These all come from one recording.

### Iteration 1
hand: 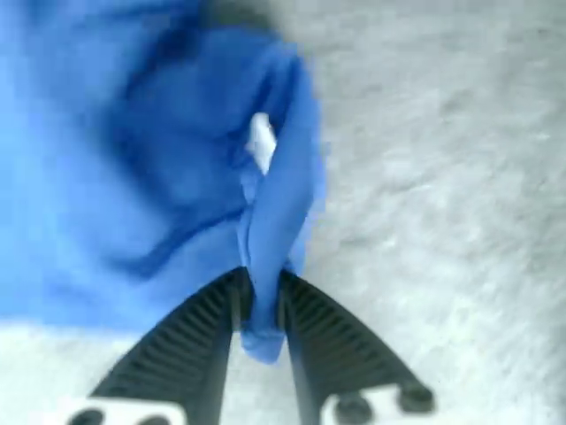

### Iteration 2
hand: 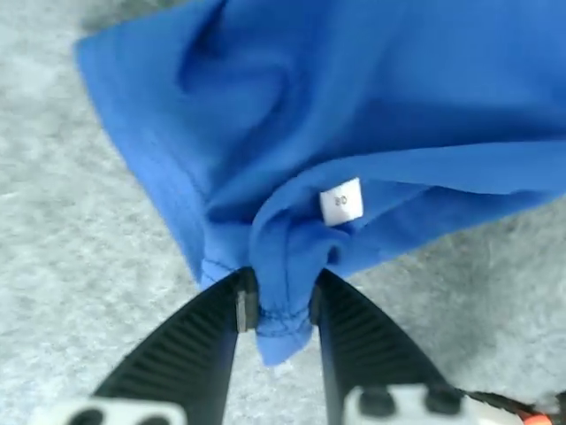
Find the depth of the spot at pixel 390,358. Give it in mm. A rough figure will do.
89
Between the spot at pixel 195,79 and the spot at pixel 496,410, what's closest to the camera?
spot at pixel 195,79
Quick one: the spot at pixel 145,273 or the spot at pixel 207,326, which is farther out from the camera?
spot at pixel 145,273
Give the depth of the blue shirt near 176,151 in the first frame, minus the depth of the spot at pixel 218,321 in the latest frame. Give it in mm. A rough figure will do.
45
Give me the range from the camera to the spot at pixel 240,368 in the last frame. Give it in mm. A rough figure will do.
216
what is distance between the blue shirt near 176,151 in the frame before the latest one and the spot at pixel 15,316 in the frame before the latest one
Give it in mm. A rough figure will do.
122
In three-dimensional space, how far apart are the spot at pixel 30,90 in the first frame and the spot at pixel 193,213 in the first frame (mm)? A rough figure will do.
71
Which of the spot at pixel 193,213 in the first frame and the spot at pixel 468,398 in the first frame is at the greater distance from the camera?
spot at pixel 468,398 in the first frame
